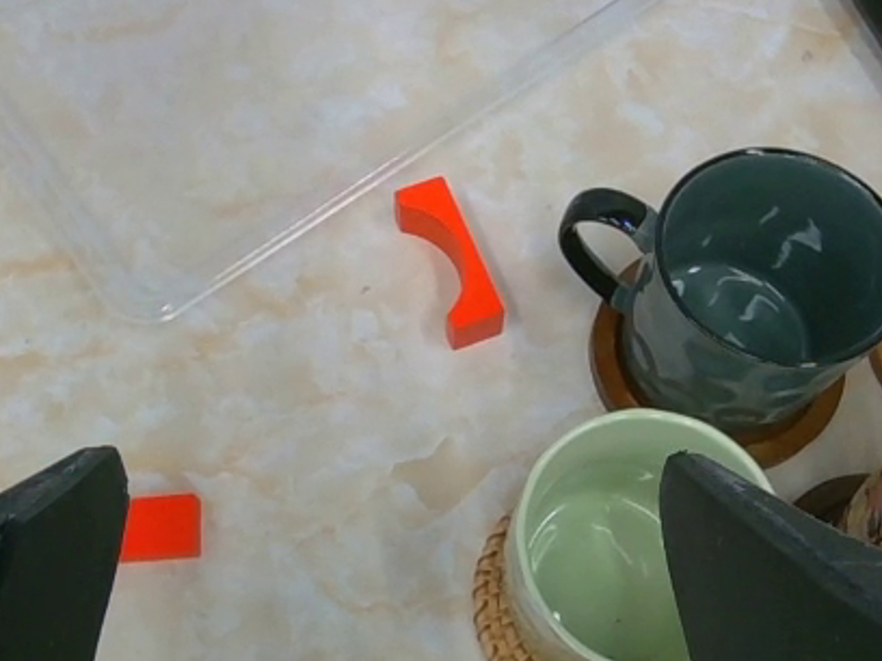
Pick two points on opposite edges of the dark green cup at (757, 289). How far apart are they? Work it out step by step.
Physical span ≈ 9.3 cm
Opposite edges: (693, 170), (814, 394)
Span in pixels = √((814 − 693)² + (394 − 170)²) = 255 px
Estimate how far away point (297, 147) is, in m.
0.475
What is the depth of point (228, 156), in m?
0.474
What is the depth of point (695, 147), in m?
0.464
